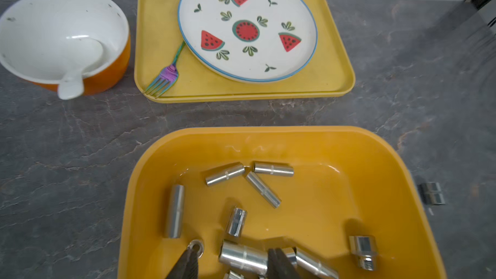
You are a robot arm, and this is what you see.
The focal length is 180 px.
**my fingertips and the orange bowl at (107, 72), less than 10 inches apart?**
Yep.

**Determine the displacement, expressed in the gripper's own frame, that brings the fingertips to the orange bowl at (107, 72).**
Left: 4.8 inches, up: 2.9 inches and forward: 5.2 inches.

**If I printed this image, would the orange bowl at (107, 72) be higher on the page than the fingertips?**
Yep.

